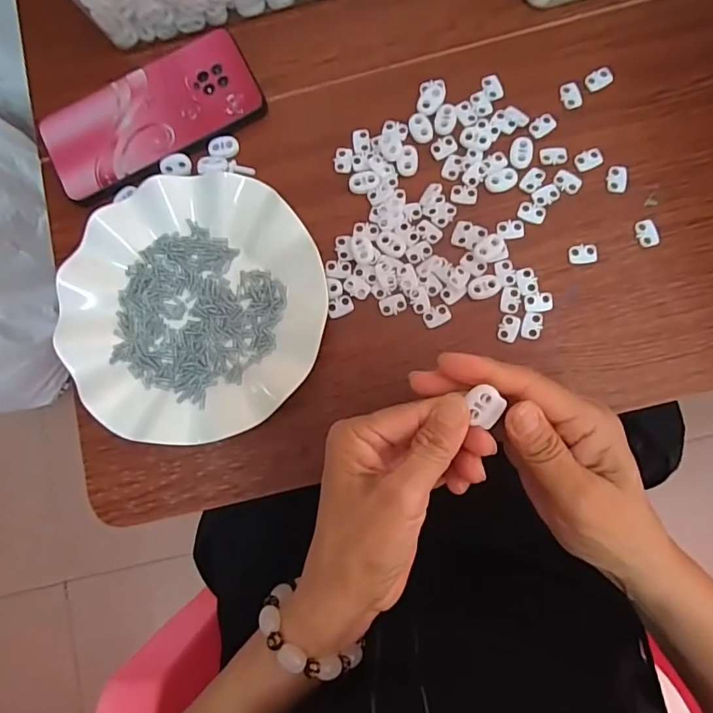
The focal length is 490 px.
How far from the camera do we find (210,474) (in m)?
0.347

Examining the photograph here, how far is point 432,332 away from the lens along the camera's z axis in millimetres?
345

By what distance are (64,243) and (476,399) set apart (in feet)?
1.084

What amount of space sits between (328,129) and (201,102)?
97 mm

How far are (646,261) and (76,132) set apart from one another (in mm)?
430

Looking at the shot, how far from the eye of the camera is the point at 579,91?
35.7cm

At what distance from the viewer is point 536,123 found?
358 mm

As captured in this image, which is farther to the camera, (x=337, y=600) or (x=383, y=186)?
(x=383, y=186)

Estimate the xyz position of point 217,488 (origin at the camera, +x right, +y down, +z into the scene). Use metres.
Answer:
(-0.097, 0.093, 0.344)

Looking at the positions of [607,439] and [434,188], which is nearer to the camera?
[607,439]

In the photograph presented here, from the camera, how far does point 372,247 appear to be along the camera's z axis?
35.1cm

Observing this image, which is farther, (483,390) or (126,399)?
(126,399)

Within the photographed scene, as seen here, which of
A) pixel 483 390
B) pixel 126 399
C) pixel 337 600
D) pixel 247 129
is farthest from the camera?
pixel 247 129

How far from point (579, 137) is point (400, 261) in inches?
6.21

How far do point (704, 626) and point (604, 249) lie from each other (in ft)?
0.763

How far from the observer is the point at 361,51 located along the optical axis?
383mm

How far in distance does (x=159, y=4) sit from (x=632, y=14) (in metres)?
0.348

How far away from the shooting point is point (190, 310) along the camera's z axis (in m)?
0.353

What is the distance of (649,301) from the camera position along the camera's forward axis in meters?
0.341

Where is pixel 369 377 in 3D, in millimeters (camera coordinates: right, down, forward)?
(9, 15, 346)

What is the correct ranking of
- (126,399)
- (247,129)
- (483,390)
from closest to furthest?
(483,390), (126,399), (247,129)

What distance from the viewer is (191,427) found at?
33.1cm

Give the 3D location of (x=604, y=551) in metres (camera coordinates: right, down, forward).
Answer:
(0.122, 0.096, 0.241)
